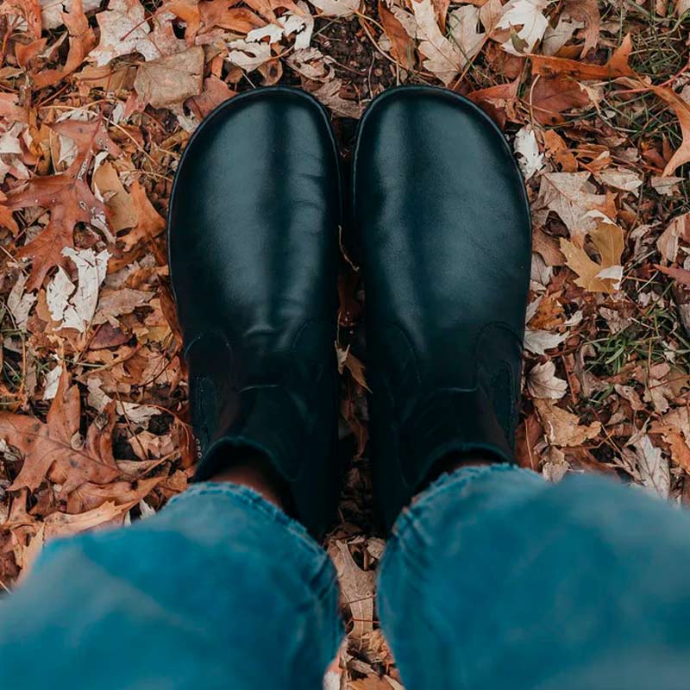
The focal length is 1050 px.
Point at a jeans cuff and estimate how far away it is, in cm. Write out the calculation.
Pixel: (250, 505)
Endpoints: (191, 485), (324, 552)
Span in pixels = sqrt((324 - 191)^2 + (552 - 485)^2) = 149 px
True span: about 7.3 cm
Distance from the camera = focal length * true span / span in pixels = 1050 * 7.3 / 149 = 51.4 cm
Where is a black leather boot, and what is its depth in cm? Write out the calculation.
Pixel: (261, 291)
Endpoints: (251, 94), (313, 532)
Span in pixels = sqrt((313 - 251)^2 + (532 - 94)^2) = 442 px
True span: about 27.6 cm
Distance from the camera = focal length * true span / span in pixels = 1050 * 27.6 / 442 = 65.6 cm
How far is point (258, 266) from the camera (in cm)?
65.8
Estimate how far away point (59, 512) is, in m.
0.679
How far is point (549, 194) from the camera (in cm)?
68.1
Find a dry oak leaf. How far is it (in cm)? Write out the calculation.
Pixel: (64, 200)
Endpoints: (29, 290), (97, 119)
Span in pixels = sqrt((97 - 29)^2 + (290 - 119)^2) = 184 px
True span: about 11.7 cm
Distance from the camera = focal length * true span / span in pixels = 1050 * 11.7 / 184 = 66.8 cm
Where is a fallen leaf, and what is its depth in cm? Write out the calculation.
Pixel: (586, 67)
Endpoints: (532, 70), (627, 62)
Span in pixels = sqrt((627 - 532)^2 + (70 - 62)^2) = 95 px
True span: about 6.0 cm
Distance from the camera = focal length * true span / span in pixels = 1050 * 6.0 / 95 = 66.3 cm
